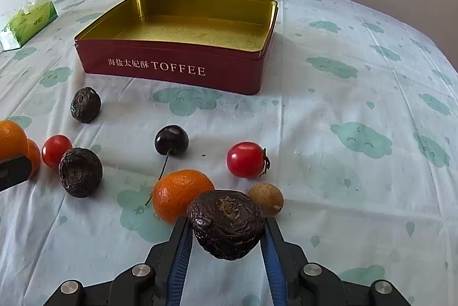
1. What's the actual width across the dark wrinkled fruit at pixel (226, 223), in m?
Somewhere near 0.033 meters.
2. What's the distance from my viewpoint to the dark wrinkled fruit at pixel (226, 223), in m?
Around 0.106 meters.
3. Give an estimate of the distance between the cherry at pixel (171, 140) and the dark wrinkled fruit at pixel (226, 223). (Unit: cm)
Estimated: 10.2 centimeters.
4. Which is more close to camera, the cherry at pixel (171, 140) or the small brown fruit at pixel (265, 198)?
Closer: the small brown fruit
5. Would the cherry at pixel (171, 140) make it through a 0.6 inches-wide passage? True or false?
false
